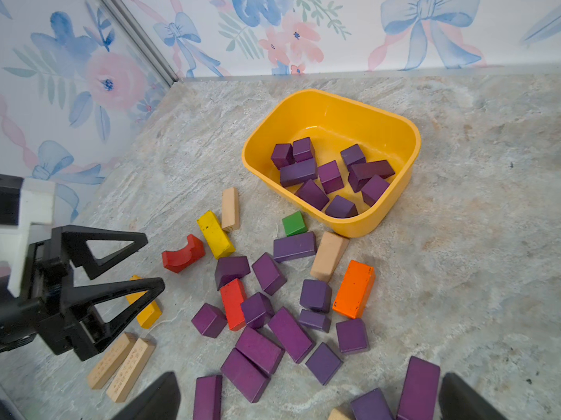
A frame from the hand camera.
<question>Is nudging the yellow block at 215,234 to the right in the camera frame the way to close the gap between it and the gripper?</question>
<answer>yes</answer>
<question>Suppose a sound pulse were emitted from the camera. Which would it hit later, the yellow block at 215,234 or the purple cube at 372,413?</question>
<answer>the yellow block</answer>
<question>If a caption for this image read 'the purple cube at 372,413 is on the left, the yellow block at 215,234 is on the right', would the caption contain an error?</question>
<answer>yes</answer>
